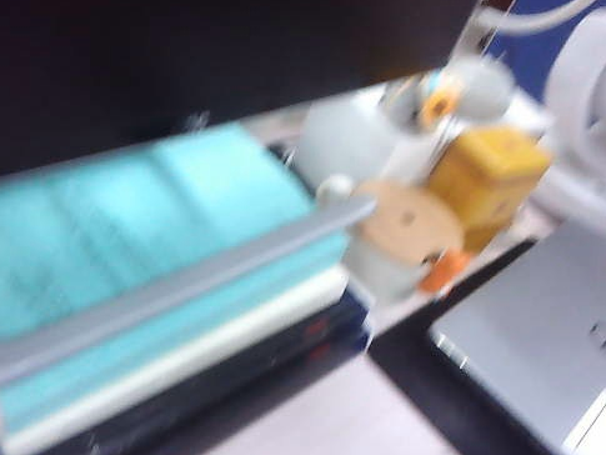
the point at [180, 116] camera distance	11.5 in
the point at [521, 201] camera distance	22.2 in
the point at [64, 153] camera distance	10.1 in
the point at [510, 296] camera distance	21.4 in
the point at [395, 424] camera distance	16.9 in
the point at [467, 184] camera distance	20.3 in
